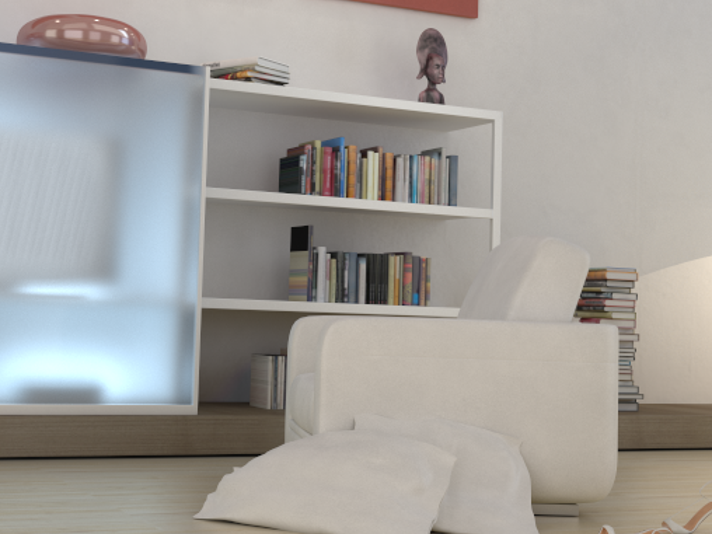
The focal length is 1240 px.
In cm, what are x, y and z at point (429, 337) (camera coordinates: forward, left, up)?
(367, -21, -20)

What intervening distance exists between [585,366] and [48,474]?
1.82m

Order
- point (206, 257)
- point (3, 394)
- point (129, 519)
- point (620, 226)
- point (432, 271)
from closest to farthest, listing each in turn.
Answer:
point (129, 519), point (3, 394), point (206, 257), point (432, 271), point (620, 226)

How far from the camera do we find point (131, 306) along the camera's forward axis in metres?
4.77

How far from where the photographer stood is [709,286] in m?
7.13

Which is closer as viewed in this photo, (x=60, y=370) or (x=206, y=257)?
(x=60, y=370)

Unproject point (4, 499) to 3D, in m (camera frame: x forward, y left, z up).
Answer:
(3.61, 1.03, -0.69)

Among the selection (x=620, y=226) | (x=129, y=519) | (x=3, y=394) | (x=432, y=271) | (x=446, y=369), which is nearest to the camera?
(x=129, y=519)

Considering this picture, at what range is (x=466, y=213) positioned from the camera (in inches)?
229

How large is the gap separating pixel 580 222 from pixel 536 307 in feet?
9.62

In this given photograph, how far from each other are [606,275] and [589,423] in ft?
8.35

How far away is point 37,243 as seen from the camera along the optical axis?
4.60 m

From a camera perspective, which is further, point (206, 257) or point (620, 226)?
point (620, 226)

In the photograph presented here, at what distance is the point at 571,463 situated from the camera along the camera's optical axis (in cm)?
373

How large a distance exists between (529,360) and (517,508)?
0.44m

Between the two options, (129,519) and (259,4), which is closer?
(129,519)

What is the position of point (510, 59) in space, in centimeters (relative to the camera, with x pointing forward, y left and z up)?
(651, -80, 107)

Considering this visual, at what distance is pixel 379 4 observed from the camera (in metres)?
6.14

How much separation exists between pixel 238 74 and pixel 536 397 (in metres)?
2.29

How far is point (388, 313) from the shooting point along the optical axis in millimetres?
5596

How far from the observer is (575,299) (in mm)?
3890

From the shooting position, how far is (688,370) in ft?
23.1

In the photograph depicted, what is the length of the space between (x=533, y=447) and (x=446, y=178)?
91.7 inches
